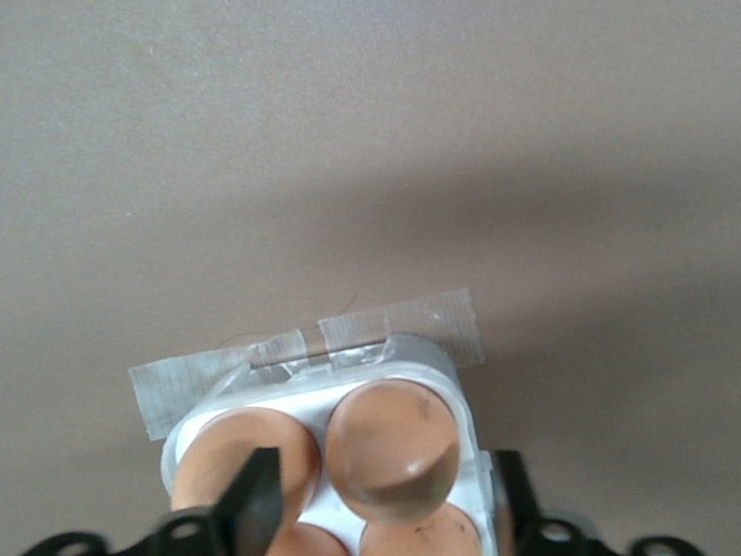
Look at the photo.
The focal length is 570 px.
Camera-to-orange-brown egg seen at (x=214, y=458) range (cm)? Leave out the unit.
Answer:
16.1
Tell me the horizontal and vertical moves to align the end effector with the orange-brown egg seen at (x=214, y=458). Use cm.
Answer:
left: 5.0, then up: 0.6
